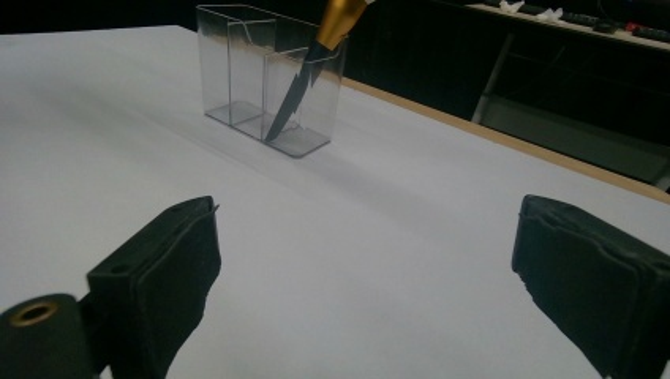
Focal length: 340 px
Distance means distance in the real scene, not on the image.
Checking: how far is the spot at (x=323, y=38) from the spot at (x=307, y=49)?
around 2.4 cm
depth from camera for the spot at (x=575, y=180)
around 36.2 cm
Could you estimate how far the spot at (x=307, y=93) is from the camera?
around 29.8 cm
